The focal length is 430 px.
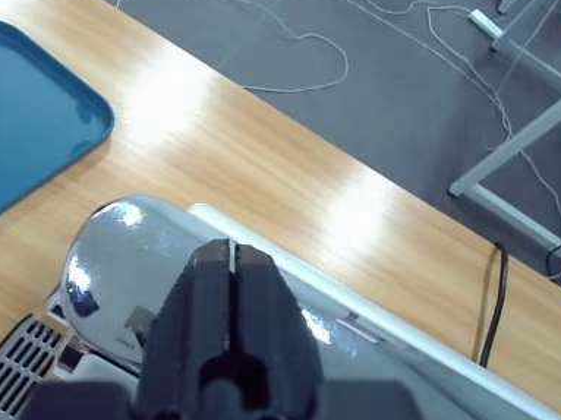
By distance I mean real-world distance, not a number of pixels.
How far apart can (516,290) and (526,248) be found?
4.998ft

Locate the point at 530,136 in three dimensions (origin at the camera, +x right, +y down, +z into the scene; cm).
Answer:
(81.0, -22.8, 160.2)

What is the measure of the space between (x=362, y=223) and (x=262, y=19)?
1.721 meters

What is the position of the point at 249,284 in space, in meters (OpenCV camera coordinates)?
(-0.006, 0.015, 0.086)

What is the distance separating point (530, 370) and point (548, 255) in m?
1.645

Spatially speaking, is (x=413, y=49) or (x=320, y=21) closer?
(x=320, y=21)

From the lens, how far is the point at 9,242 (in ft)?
1.006

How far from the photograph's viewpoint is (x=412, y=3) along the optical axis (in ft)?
8.527

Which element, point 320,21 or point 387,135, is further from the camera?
point 320,21

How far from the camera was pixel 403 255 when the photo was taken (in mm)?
468

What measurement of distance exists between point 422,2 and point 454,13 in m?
0.217

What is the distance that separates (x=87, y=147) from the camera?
1.211 feet

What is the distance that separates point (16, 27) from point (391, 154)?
62.26 inches

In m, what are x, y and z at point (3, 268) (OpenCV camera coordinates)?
(-0.203, 0.041, 0.294)

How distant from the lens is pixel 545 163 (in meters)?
2.255

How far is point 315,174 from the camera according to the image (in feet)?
1.584

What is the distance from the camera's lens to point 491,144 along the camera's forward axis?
7.114ft

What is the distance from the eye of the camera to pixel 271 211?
43.0 cm

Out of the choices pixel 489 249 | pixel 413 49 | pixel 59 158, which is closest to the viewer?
pixel 59 158

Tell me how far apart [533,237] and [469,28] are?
139.2cm

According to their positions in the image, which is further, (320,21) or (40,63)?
(320,21)

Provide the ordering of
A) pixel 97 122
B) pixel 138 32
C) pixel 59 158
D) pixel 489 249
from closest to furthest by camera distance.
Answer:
pixel 59 158
pixel 97 122
pixel 138 32
pixel 489 249

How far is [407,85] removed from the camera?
7.082ft
